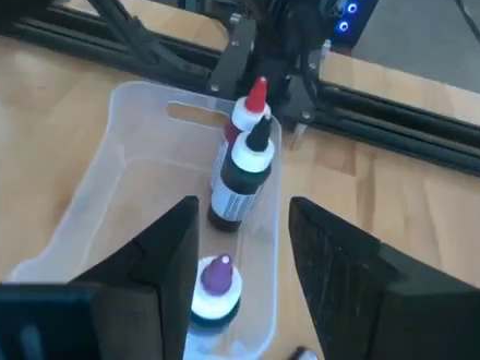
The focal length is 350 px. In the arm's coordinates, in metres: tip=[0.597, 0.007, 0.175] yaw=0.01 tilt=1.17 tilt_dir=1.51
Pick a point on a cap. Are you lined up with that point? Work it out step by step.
Cap: at (217, 273)
Where the gripper would land if lowered straight down: (204, 332)
Error right in the image ≈ 0.001 m
Error up in the image ≈ 0.014 m
Image right, in the arm's axes = (cos(yaw), sin(yaw)) = (cos(0.01), sin(0.01)) = (1.000, 0.010)
Image up, in the arm's axes = (-sin(yaw), cos(yaw)) = (-0.010, 1.000)
Move = error right × image right + error up × image up = 0.001 × (1.000, 0.010) + 0.014 × (-0.010, 1.000) = (0.001, 0.014) m
New position = tip + move = (0.597, 0.007) + (0.001, 0.014) = (0.598, 0.021) m
Distance to move = √(0.001² + 0.014²) = 0.014 m
Lined up (within 0.02 m)? 0.014 < 0.02, so yes
